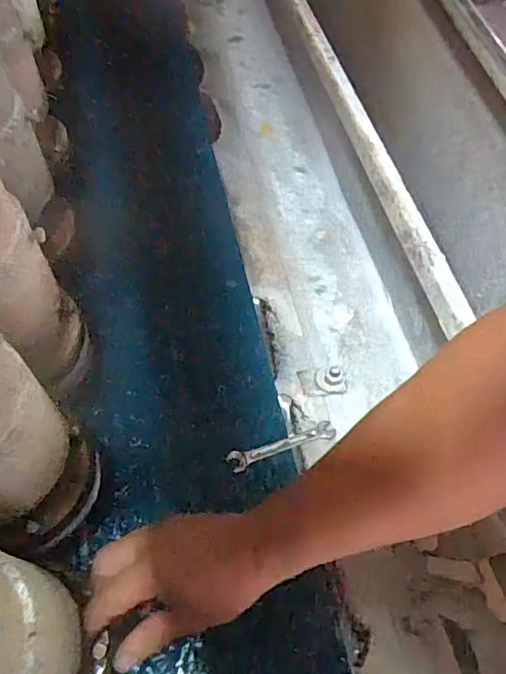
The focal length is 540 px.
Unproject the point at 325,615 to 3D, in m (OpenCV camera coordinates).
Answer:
(0.065, 0.251, 0.483)

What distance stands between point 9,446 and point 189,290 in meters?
0.361

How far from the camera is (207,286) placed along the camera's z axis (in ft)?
2.151

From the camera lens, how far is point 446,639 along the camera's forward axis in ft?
1.584

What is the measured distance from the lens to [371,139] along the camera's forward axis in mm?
604

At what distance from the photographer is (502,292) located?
0.614 metres

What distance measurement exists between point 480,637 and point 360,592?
0.370 feet

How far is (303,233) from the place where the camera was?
0.718 metres

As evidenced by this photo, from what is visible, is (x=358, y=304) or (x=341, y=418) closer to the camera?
(x=341, y=418)

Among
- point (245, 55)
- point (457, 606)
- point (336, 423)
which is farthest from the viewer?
point (245, 55)

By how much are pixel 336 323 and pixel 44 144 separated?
402 mm

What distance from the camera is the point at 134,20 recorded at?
2.770 feet

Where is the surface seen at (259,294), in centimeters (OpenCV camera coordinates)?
(0.7, -5.2, 65.5)

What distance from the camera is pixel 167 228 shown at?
2.248ft

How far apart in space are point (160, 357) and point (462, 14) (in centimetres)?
49.5

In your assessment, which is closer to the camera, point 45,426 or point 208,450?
point 45,426

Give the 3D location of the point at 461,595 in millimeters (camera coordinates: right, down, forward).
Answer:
(194, 241, 498)

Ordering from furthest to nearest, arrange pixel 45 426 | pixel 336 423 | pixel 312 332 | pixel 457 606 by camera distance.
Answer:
pixel 312 332, pixel 336 423, pixel 457 606, pixel 45 426

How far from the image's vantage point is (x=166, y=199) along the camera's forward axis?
0.700m

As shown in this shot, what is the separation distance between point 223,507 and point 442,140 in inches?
20.67

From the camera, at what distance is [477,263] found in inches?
25.72

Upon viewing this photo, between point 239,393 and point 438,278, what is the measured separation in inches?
9.37

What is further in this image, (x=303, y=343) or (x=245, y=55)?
(x=245, y=55)
